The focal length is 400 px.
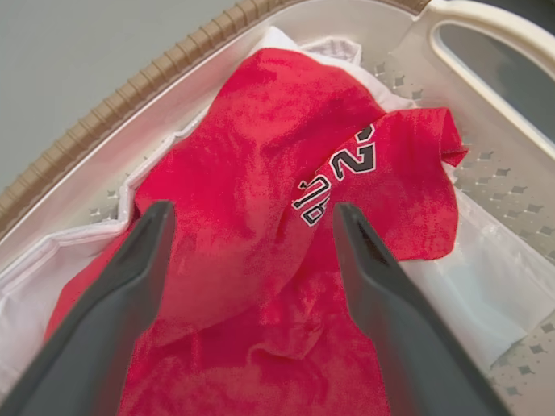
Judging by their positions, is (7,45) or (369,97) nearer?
(369,97)

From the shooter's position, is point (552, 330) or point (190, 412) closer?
point (190, 412)

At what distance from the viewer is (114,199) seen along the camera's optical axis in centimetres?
18.5

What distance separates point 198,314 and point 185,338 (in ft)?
0.101

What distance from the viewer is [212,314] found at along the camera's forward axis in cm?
16.6

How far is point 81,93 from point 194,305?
0.765 feet

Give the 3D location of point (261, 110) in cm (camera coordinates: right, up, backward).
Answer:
(-0.7, 4.3, -17.1)

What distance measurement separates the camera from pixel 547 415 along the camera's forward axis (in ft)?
0.598

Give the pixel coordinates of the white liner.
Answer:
(501,295)

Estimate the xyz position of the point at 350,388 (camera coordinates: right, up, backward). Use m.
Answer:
(0.040, -0.098, -0.221)

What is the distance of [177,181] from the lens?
177 mm

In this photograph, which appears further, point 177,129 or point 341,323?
point 341,323

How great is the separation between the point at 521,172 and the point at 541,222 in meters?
0.031

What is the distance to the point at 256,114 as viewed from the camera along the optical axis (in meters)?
0.170

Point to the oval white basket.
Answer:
(532, 52)

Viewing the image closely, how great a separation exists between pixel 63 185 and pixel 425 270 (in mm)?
199

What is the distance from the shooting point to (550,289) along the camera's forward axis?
22.2 cm

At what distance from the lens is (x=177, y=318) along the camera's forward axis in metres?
0.162

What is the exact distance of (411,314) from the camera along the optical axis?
0.074m
